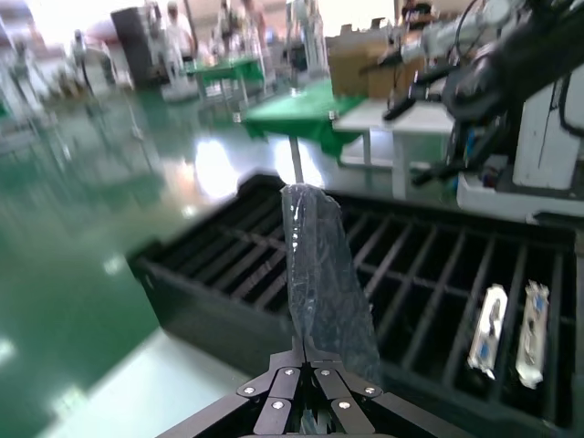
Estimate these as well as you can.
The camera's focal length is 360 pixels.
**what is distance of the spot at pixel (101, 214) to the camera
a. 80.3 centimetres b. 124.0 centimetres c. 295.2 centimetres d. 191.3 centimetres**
c

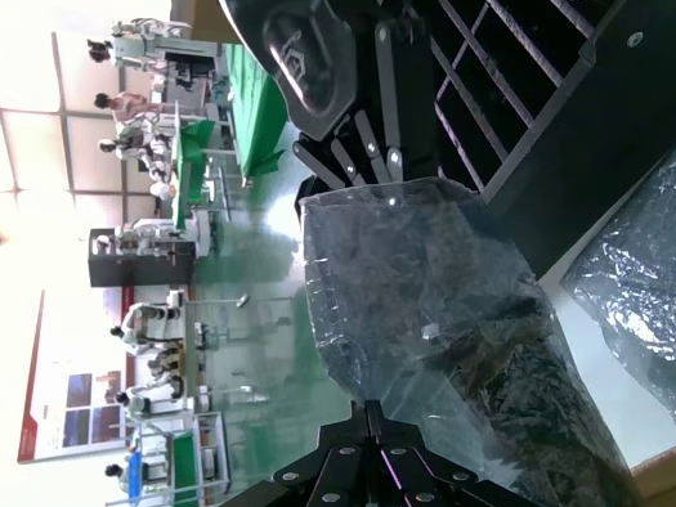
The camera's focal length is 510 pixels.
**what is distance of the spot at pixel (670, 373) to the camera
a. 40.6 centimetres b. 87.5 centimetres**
a

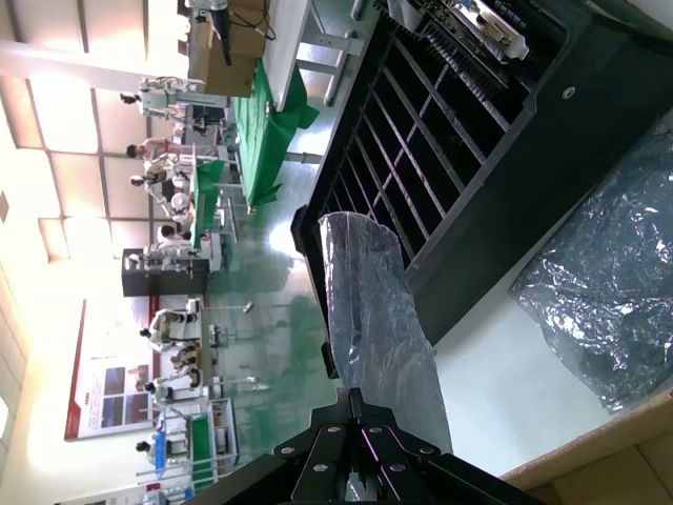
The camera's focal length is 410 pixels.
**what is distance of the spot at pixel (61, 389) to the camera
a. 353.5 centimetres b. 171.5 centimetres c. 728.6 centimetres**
c

